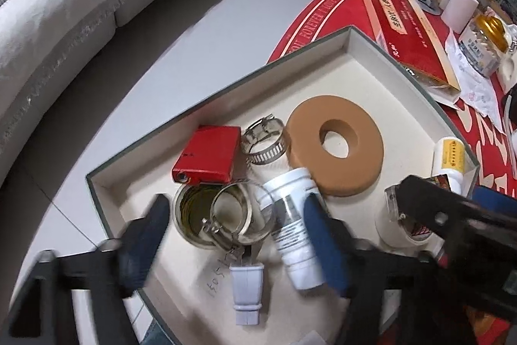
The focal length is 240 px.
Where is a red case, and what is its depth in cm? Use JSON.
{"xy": [206, 154], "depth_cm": 14.3}
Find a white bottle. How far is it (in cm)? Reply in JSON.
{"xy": [296, 233], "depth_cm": 11.8}
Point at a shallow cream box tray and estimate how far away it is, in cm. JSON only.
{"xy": [353, 45], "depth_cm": 22.3}
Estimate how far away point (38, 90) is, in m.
0.47
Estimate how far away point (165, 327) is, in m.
0.10
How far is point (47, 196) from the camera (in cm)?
58.4
